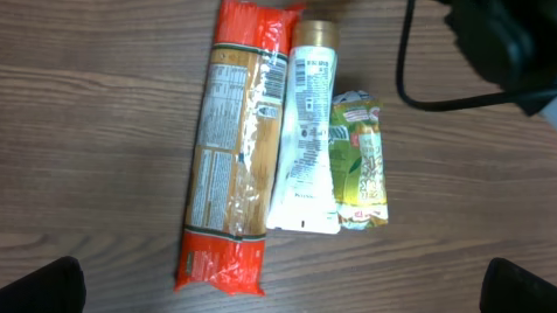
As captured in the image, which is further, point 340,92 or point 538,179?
point 538,179

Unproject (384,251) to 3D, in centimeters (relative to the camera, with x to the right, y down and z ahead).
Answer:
(12.2, 10.9, 43.7)

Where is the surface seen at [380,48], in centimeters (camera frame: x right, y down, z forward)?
(11.5, -12.3, 42.7)

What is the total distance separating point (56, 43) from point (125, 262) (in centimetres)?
22.7

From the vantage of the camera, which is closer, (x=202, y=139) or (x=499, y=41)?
(x=499, y=41)

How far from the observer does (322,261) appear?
0.42 metres

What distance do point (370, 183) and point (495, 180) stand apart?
0.19 meters

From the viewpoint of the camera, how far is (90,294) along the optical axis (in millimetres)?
379

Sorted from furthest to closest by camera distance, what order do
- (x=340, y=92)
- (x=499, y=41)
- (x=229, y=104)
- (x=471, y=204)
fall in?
(x=471, y=204) → (x=340, y=92) → (x=229, y=104) → (x=499, y=41)

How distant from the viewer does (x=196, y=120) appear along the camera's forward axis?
0.39m

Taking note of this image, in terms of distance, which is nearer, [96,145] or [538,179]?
[96,145]

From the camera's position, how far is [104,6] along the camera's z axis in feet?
1.22

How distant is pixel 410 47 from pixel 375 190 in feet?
0.59

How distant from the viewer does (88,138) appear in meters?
0.37

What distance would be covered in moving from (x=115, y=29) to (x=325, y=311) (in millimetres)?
372

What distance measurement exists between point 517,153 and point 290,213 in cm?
30.6

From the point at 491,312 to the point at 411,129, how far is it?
14.72 inches

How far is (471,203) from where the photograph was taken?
455 millimetres

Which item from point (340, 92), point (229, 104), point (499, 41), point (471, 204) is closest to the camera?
point (499, 41)

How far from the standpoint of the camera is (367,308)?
1.429ft

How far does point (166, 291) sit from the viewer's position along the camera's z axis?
15.48 inches

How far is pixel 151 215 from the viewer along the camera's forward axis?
38.7 centimetres

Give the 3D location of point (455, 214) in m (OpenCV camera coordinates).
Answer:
(0.211, 0.069, 0.452)
